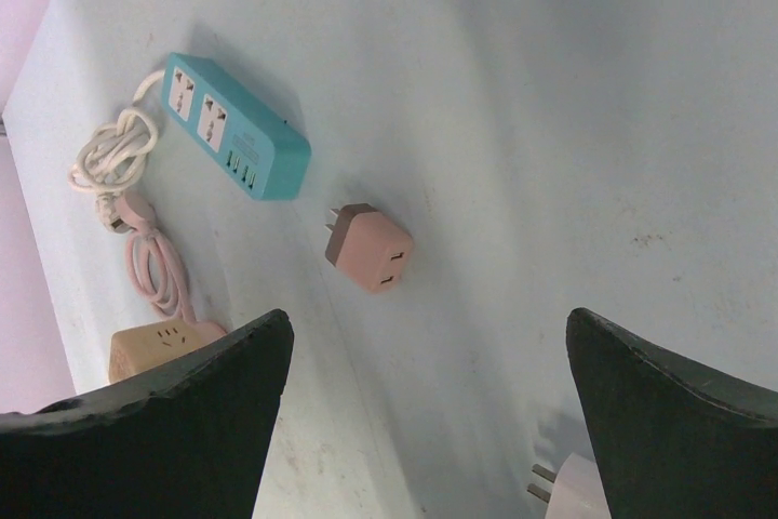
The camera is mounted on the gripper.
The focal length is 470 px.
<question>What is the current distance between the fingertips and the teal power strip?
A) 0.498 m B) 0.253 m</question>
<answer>B</answer>
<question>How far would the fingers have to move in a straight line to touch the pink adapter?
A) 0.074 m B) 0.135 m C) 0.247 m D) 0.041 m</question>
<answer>B</answer>
